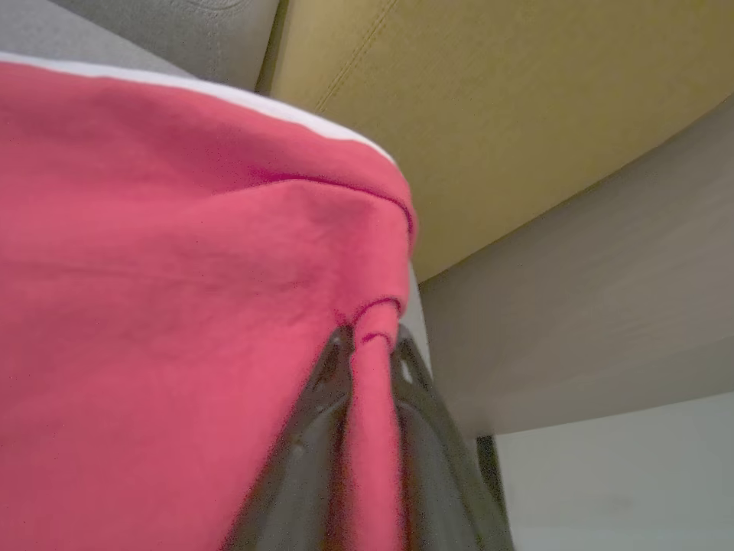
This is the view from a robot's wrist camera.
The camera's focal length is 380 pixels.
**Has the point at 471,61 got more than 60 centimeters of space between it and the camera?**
Nope.

